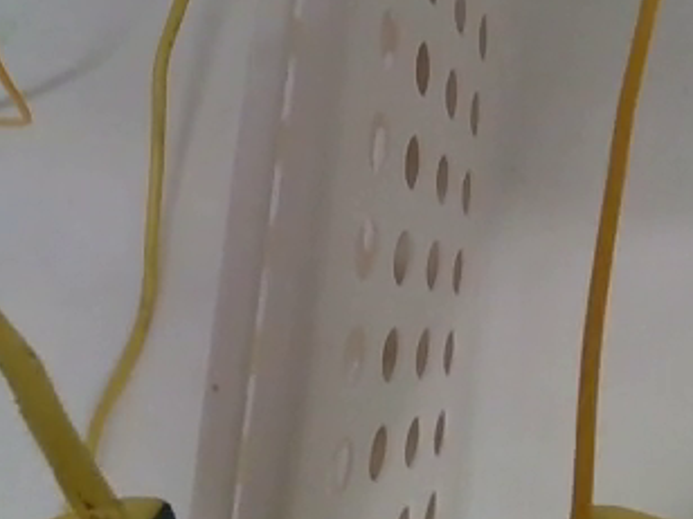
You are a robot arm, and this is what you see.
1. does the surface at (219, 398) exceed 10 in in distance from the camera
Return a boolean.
False
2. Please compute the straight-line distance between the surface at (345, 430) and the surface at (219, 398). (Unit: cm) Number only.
2.5
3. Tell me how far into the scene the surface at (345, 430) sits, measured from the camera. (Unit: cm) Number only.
12.6
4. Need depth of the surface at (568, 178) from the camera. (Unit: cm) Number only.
17.4
